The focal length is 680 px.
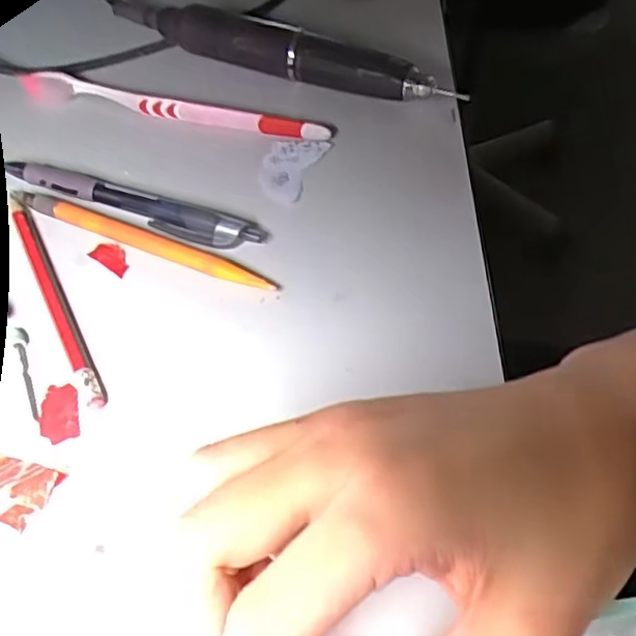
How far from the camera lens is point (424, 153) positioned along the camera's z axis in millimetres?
347

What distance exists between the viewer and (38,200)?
0.326 meters

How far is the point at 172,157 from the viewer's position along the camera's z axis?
1.134 ft

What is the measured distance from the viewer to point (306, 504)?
0.171 metres

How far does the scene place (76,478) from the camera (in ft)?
0.816

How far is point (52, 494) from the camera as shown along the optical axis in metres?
0.244

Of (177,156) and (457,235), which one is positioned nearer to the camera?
(457,235)

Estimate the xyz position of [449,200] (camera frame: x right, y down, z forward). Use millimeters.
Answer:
(61, -55, 318)

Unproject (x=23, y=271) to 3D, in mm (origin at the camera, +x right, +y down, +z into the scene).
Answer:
(-132, -21, 304)

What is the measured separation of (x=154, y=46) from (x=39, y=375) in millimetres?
225

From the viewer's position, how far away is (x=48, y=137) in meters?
0.369

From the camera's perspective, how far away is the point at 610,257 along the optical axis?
1.448 metres

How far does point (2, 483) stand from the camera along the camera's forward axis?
9.73 inches

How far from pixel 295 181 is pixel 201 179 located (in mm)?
47

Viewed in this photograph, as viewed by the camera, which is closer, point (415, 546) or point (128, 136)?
point (415, 546)

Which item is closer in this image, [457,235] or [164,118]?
[457,235]

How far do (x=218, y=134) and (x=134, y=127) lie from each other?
0.048 metres

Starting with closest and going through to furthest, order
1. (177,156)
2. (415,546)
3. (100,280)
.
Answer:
(415,546), (100,280), (177,156)

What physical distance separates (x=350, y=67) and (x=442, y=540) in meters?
0.268

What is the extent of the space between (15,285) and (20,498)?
0.103m

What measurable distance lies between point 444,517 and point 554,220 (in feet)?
4.464

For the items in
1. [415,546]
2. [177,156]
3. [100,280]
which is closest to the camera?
[415,546]

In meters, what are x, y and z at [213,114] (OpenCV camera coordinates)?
(-0.055, -0.107, 0.355)
